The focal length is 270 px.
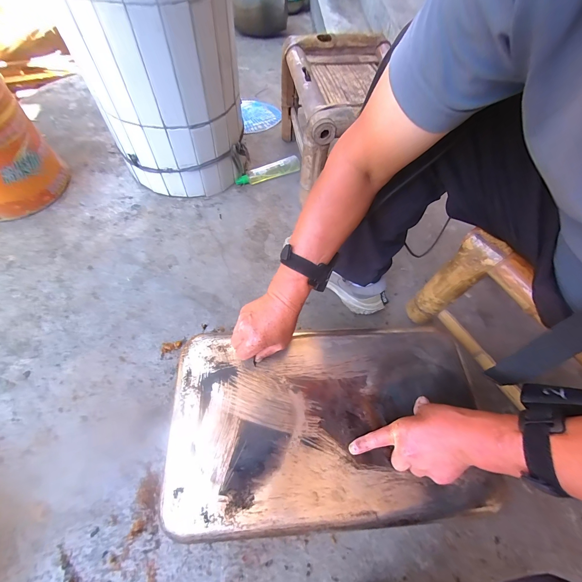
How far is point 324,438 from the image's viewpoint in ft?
1.365

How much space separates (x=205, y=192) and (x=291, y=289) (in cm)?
58.3

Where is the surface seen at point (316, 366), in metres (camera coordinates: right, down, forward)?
(0.044, 0.129, 0.465)

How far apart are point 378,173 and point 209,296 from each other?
495 millimetres

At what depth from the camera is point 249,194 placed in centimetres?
85.5

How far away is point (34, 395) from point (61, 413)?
7.6cm

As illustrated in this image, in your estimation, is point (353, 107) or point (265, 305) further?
point (353, 107)

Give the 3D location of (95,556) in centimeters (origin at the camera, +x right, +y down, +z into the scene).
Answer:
(-32.3, 43.9, 45.2)

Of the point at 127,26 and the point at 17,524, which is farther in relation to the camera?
the point at 127,26

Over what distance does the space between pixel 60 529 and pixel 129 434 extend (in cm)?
16.1

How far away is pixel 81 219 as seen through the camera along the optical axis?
0.791 m

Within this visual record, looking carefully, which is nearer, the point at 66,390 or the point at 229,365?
the point at 229,365

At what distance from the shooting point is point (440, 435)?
34.9cm

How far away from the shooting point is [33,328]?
2.071 feet

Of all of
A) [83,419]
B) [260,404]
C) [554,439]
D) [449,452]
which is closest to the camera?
[554,439]

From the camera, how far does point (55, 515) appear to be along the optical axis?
0.475 metres

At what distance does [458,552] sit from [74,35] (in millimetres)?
1312

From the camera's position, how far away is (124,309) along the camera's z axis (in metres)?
0.663

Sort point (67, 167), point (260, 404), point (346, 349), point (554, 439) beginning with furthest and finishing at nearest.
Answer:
point (67, 167) > point (346, 349) > point (260, 404) > point (554, 439)

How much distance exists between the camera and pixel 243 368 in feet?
1.492

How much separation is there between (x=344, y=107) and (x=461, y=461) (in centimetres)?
65.6

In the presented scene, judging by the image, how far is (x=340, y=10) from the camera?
1.464m

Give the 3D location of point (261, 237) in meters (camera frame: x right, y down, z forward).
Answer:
(-0.086, -0.153, 0.783)
